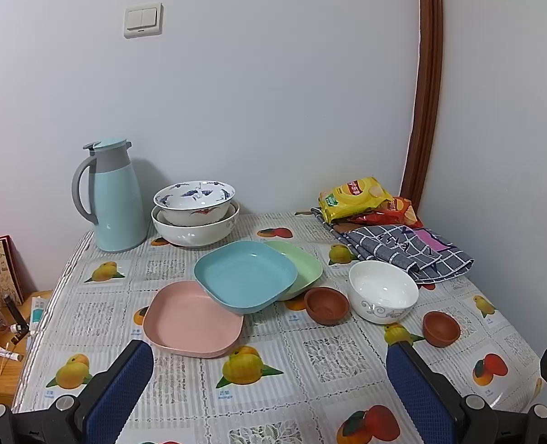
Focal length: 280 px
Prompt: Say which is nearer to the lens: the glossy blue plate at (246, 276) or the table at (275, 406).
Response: table

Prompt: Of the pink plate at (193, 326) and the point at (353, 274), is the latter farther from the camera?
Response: yes

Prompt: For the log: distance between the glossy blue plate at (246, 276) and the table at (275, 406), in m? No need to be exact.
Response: 0.21

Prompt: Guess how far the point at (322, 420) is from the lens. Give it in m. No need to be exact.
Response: 0.26

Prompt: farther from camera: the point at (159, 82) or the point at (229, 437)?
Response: point at (159, 82)

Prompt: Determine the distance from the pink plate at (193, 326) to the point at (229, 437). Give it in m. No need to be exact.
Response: 0.18

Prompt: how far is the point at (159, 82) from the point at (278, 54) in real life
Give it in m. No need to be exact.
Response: 0.29

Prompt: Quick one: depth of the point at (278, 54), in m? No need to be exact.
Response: 0.61

